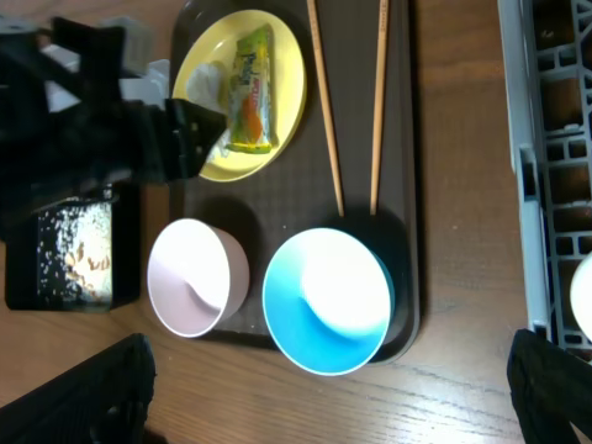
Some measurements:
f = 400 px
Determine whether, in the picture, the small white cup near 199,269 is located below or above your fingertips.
The small white cup near 199,269 appears above the fingertips in the picture.
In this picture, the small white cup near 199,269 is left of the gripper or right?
Looks like left.
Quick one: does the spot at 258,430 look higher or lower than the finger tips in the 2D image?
The spot at 258,430 is lower in the 2D image.
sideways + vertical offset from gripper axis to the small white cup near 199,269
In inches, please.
The gripper should go 5.6in to the left and 6.6in down.
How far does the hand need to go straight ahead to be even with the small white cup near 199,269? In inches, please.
About 12.4in along the axis.
